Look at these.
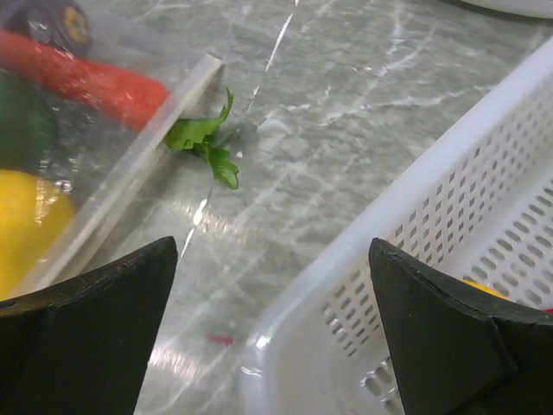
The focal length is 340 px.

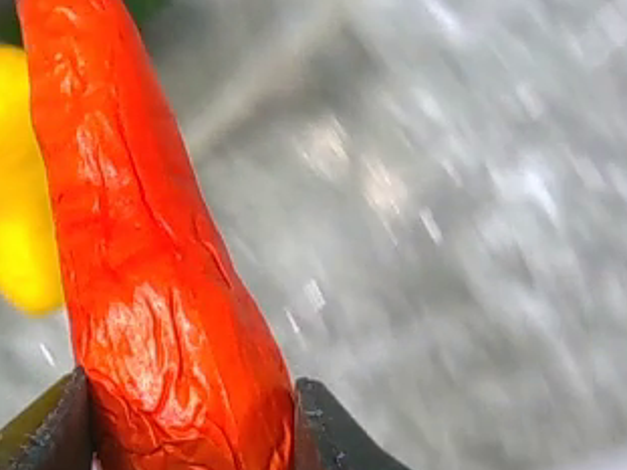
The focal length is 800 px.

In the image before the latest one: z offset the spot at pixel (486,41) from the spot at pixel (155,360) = 74 mm
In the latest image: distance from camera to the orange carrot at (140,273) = 140 mm
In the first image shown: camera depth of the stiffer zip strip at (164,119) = 252 mm
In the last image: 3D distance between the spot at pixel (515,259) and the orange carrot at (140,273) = 179 mm
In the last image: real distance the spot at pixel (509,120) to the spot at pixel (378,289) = 75 mm
